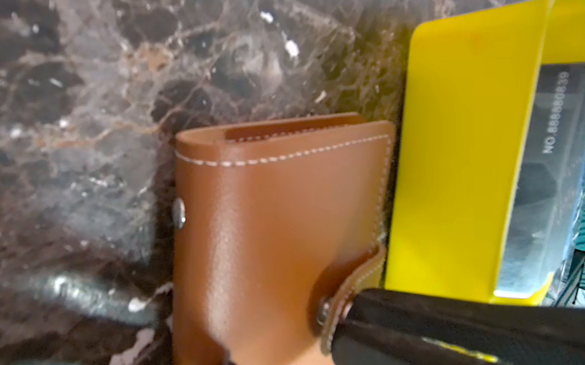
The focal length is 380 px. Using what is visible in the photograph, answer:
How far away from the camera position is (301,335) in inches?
4.49

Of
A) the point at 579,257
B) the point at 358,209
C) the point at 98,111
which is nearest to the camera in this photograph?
the point at 98,111

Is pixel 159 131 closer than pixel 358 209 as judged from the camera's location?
Yes

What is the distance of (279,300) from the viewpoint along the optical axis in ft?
0.33

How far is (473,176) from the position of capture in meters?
0.14

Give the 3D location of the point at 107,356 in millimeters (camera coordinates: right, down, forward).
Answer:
(-44, 39, 83)

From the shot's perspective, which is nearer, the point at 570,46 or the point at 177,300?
the point at 177,300

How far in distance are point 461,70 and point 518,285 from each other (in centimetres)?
9.3

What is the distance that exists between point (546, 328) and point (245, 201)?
72mm

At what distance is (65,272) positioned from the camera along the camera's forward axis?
0.07 metres

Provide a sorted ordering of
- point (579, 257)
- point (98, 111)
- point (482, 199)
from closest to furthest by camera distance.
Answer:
1. point (98, 111)
2. point (482, 199)
3. point (579, 257)

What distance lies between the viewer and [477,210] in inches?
5.75

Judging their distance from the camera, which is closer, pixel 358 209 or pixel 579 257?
pixel 358 209

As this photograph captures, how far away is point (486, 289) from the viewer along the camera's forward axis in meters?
0.15

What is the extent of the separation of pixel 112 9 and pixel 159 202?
4.1 centimetres

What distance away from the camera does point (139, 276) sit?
0.279 ft

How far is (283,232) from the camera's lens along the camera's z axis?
0.314 ft

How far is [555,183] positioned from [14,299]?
185 mm

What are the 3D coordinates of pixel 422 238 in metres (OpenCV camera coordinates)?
(0.047, 0.020, 0.165)

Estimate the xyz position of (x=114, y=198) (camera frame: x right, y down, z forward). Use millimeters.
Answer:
(-39, 3, 76)

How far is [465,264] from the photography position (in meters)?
0.15

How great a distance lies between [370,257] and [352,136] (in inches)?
1.69

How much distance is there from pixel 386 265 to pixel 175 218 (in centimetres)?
12.4
